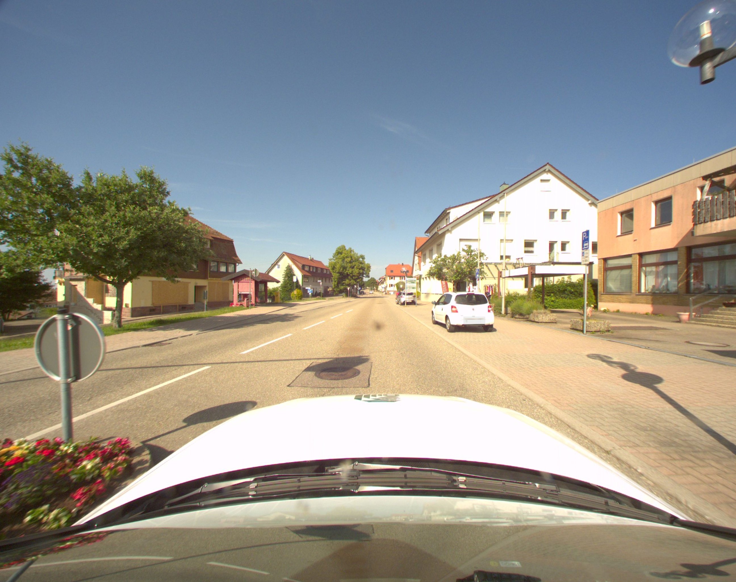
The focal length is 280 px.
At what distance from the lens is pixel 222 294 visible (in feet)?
134

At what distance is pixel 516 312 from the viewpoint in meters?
13.9

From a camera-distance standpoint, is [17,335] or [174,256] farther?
[17,335]

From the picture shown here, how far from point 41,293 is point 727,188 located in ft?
240

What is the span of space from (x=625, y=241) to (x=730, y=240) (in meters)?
5.05

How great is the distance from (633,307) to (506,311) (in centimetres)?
782

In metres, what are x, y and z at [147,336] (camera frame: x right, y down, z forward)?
(-8.20, 1.69, 10.02)

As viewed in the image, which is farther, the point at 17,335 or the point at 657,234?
the point at 17,335

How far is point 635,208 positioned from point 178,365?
76.9 ft

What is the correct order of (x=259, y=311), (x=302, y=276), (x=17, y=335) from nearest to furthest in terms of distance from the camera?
(x=259, y=311)
(x=17, y=335)
(x=302, y=276)

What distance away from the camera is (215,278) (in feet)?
127

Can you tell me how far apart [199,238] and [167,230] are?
1172 mm

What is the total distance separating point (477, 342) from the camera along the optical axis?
8084 millimetres

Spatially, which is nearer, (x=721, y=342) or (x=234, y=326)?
(x=721, y=342)

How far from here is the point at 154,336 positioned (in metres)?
10.2

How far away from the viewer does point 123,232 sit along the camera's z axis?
9329mm

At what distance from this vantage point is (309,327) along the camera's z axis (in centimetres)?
1239

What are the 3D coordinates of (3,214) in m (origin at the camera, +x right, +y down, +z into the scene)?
(-11.14, -2.22, 8.30)

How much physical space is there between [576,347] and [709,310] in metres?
12.0

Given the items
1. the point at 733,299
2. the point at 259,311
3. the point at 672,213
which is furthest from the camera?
the point at 259,311

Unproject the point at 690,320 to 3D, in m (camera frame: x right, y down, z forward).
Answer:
(13.45, 1.29, 11.65)

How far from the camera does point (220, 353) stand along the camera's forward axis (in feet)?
23.7

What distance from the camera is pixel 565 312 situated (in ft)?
58.7
